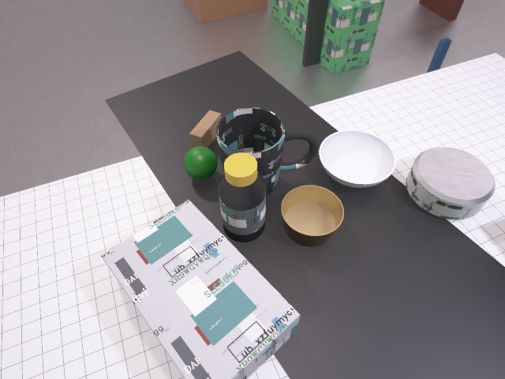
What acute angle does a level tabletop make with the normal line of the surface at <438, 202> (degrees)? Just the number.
1
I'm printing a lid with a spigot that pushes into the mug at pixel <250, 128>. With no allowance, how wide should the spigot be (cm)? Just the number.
7
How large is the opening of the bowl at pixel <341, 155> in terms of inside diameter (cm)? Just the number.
8
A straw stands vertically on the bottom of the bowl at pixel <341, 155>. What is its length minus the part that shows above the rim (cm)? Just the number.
2
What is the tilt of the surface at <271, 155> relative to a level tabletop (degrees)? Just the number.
90
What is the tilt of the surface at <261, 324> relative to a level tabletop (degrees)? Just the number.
0
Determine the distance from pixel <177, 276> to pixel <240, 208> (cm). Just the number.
8
